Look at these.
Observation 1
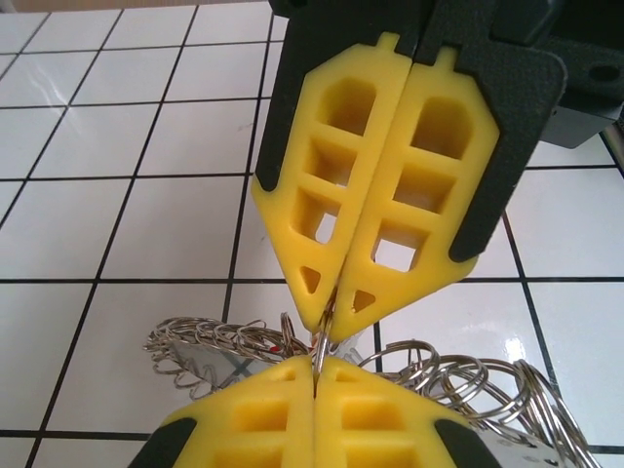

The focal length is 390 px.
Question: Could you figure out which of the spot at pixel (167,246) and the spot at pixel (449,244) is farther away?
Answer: the spot at pixel (167,246)

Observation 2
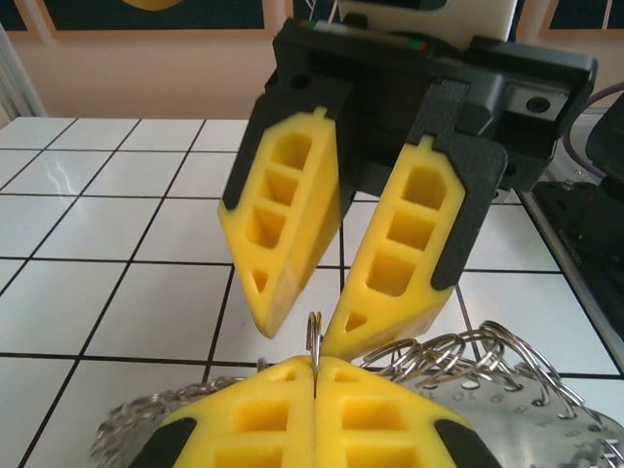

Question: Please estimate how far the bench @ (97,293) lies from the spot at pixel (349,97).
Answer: 310 mm

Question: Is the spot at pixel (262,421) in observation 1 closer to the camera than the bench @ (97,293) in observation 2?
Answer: yes

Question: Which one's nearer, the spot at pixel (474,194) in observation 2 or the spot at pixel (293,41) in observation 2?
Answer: the spot at pixel (474,194) in observation 2

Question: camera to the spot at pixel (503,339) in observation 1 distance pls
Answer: 238 mm

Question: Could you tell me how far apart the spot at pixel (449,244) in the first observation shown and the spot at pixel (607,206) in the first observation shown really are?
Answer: 285 mm

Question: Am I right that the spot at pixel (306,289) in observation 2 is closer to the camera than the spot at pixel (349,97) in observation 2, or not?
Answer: no

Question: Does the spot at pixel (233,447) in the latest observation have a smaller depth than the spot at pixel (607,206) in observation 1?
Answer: yes

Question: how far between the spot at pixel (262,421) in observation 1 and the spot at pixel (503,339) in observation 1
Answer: 211 mm

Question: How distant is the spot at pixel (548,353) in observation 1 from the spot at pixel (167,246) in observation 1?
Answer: 268 mm

